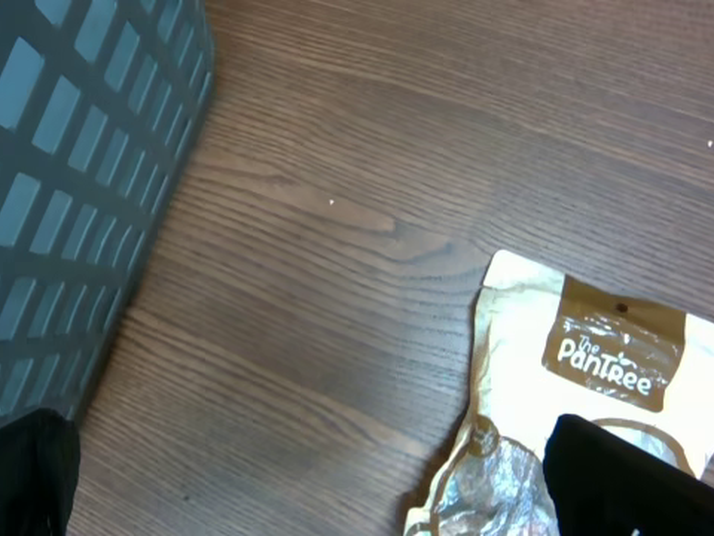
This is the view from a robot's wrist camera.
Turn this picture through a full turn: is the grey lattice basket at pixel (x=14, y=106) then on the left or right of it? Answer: left
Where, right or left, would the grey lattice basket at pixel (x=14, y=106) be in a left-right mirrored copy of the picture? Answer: right
